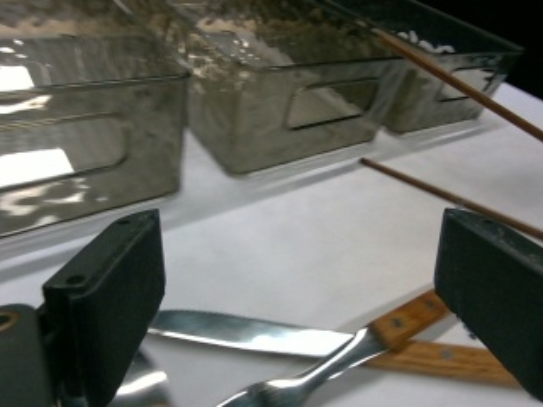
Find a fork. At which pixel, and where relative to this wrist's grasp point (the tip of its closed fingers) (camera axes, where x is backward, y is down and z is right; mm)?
(311, 377), offset (-34, 63, 7)

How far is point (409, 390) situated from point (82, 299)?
15.1 centimetres

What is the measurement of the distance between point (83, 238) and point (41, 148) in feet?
0.265

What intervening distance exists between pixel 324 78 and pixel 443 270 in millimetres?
167

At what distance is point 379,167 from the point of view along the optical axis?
0.289 metres

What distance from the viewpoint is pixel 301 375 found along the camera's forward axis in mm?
150

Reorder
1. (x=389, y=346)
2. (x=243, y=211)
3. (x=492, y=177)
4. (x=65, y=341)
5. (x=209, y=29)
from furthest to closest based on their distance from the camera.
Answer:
1. (x=209, y=29)
2. (x=492, y=177)
3. (x=243, y=211)
4. (x=389, y=346)
5. (x=65, y=341)

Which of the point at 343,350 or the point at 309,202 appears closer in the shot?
the point at 343,350

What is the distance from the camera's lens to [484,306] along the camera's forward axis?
0.081m

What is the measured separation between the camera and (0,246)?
175mm

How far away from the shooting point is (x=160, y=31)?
0.266 m

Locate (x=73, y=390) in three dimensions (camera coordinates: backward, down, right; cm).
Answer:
(-6.7, 3.4, -3.6)

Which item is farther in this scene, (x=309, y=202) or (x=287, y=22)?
(x=287, y=22)

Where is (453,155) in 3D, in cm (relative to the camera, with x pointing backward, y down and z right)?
(-33.3, -4.4, 16.6)

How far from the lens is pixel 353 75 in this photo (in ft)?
0.803

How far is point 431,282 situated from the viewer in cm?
21.0

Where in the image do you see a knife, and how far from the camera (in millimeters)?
(251,333), 163 millimeters

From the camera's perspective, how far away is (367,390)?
0.157 metres

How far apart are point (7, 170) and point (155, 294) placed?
173mm
